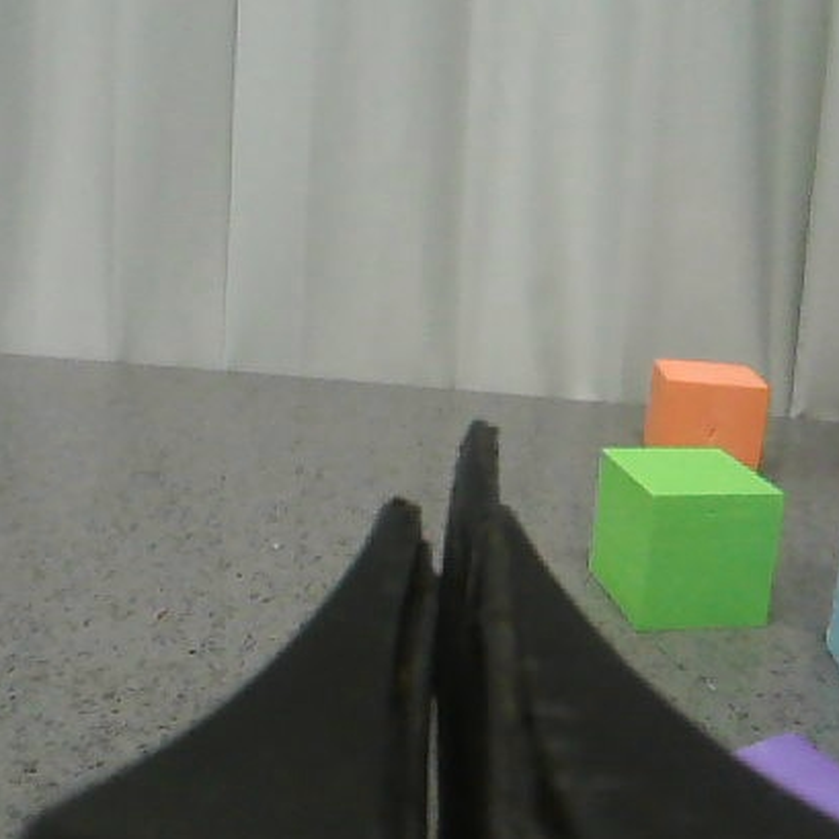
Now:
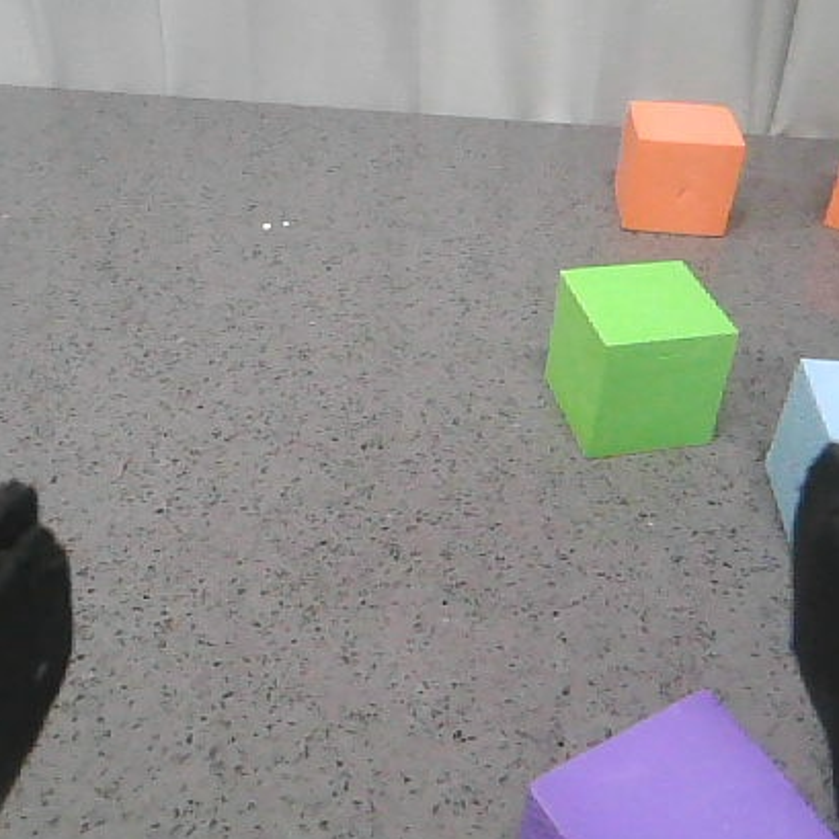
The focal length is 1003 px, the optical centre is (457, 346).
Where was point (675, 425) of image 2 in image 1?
[728, 599]
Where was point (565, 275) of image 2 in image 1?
[607, 451]
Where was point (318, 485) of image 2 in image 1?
hidden
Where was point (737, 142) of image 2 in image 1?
[760, 386]
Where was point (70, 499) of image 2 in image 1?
[102, 638]
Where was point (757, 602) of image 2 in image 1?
[838, 755]
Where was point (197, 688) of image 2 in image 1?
hidden
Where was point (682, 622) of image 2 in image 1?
hidden
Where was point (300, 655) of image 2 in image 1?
hidden
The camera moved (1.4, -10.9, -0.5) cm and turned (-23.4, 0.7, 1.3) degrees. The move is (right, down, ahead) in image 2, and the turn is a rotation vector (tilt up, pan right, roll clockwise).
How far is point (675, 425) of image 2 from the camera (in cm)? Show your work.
Same point in image 1: (728, 599)
Lens distortion: small
With the camera's turn undone = (728, 599) rotated by (23.4, -0.7, -1.3) degrees = (711, 177)
Disparity in y = 177 - 425 = -248 px
Pixels from centre = 177 - 346 = -169 px
Depth = (focal length * move down - pixels from centre * move ahead) / disparity = (1003 * (-10.9) - (-169) * (-0.5)) / (-248) = (-10932.7 - 84.5) / (-248) = -11017.2 / (-248) = 44.4 cm
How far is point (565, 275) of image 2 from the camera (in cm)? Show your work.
Same point in image 1: (607, 451)
Lens distortion: small
With the camera's turn undone = (607, 451) rotated by (23.4, -0.7, -1.3) degrees = (598, 28)
Disparity in y = 28 - 275 = -247 px
Pixels from centre = 28 - 346 = -318 px
Depth = (focal length * move down - pixels from centre * move ahead) / disparity = (1003 * (-10.9) - (-318) * (-0.5)) / (-247) = (-10932.7 - 159) / (-247) = -11091.7 / (-247) = 44.9 cm
